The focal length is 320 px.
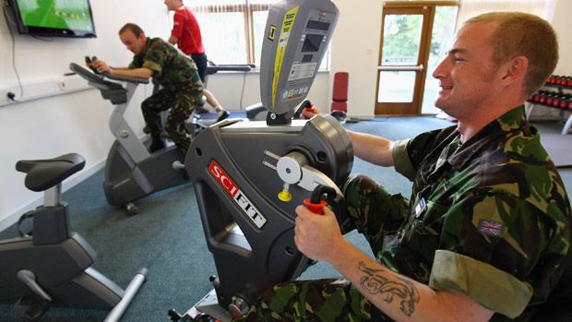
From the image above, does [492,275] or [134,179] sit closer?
[492,275]

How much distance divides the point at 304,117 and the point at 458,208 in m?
0.67

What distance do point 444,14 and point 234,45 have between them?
3574mm

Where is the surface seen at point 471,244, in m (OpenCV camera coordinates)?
(0.40, 0.18, 0.68)

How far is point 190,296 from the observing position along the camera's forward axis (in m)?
1.63

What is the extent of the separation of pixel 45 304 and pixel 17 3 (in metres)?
2.09

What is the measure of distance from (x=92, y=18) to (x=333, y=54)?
11.0ft

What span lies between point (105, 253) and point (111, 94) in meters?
1.11

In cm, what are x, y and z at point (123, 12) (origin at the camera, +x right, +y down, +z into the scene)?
(-194, -177, 376)

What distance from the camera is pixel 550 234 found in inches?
27.2

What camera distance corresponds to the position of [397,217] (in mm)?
1199

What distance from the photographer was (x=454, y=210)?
739mm

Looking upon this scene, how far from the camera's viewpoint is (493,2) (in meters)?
4.88

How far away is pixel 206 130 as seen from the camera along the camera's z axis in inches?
41.0

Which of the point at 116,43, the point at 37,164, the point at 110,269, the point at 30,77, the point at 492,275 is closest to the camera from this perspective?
the point at 492,275

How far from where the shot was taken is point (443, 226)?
0.77m

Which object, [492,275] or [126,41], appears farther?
[126,41]

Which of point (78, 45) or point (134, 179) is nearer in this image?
point (134, 179)

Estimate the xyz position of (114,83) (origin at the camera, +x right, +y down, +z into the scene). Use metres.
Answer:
(-1.25, -0.57, 2.31)

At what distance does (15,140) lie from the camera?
7.68 ft

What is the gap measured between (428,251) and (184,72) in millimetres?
2509

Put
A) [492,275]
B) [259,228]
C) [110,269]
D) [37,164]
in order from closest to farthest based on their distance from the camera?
[492,275]
[259,228]
[37,164]
[110,269]

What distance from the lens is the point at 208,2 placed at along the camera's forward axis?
5465 mm
